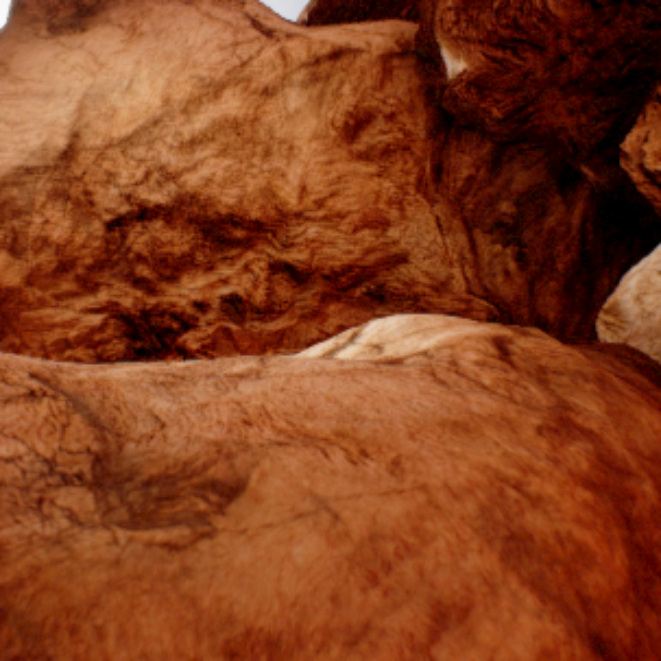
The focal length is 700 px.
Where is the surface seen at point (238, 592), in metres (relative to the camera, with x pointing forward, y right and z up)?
(4.18, -0.54, -1.45)

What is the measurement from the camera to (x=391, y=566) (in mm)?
4411

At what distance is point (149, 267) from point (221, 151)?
12.5 ft

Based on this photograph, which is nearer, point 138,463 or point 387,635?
point 387,635

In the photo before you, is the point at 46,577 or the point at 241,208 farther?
the point at 241,208

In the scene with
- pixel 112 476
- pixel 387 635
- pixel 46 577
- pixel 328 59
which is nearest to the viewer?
pixel 387 635

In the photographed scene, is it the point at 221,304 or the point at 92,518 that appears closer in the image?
the point at 92,518

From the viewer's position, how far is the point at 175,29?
1980 cm

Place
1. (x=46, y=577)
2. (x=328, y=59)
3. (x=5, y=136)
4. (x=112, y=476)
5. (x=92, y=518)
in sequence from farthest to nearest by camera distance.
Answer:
1. (x=328, y=59)
2. (x=5, y=136)
3. (x=112, y=476)
4. (x=92, y=518)
5. (x=46, y=577)

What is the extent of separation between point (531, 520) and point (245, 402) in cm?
245

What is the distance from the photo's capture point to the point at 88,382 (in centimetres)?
655

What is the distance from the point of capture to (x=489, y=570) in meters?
4.48

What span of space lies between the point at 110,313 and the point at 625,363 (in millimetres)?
14231

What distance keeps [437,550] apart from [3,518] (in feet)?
9.38

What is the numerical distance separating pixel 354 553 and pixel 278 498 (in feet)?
2.36

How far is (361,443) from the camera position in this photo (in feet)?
18.1

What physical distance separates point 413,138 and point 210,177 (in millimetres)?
5740

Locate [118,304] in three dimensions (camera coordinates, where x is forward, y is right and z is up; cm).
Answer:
(1938, -602, 79)

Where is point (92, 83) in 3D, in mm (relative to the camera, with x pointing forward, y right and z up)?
(18171, -6639, 6846)

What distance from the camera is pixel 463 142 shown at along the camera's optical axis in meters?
19.5

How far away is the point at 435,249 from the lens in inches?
731

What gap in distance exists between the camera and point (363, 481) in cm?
509

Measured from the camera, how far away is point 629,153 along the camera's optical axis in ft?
53.5
